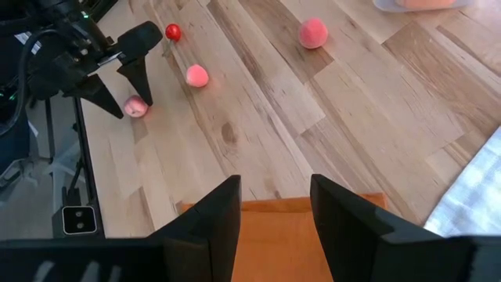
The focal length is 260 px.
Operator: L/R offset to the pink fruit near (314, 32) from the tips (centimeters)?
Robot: Just about 5.4 cm to the right.
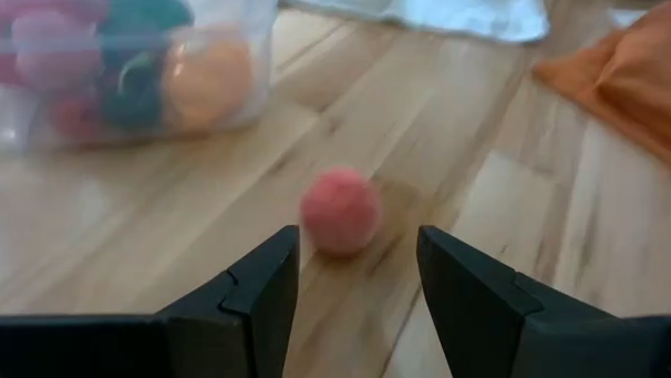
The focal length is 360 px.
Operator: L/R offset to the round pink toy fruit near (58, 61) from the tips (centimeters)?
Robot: Just about 12.4 cm to the left.
